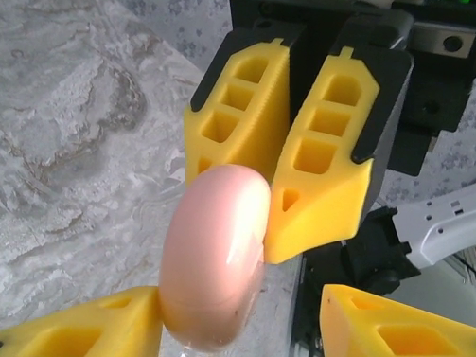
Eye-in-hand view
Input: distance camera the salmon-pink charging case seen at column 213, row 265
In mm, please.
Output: 78 millimeters
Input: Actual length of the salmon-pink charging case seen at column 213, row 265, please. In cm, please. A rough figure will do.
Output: 4 centimeters
